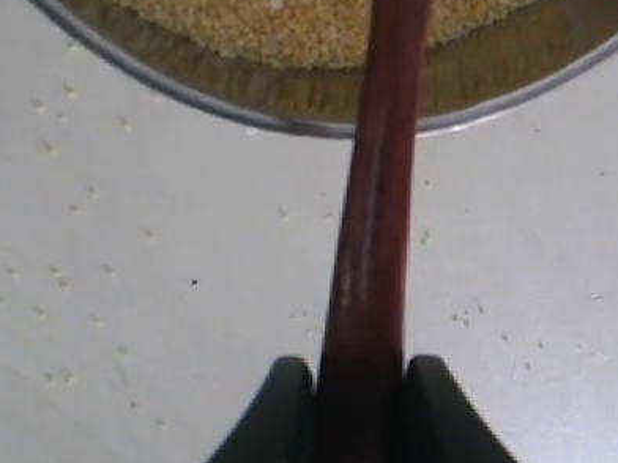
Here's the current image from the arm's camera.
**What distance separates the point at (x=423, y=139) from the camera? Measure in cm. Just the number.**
20

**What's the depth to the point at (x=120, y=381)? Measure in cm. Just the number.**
23

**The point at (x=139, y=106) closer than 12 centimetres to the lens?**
No.

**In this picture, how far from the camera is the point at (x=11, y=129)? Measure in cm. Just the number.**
18

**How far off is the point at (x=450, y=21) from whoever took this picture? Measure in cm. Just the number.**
14

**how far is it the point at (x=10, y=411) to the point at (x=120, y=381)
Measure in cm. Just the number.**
3

